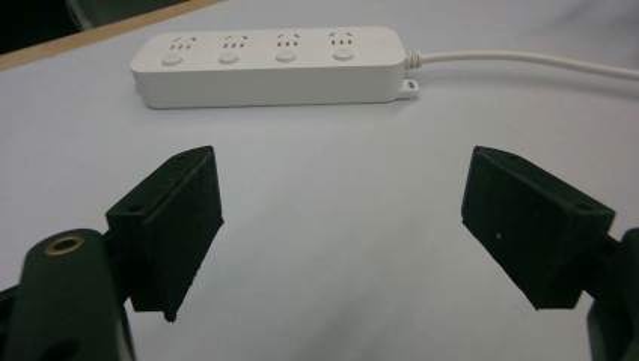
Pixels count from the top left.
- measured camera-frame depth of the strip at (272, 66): 9.2 in.
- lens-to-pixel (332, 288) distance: 6.0 in.
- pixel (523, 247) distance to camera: 3.2 in.
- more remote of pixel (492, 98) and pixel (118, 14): Pixel (118, 14).
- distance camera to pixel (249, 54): 9.8 in.
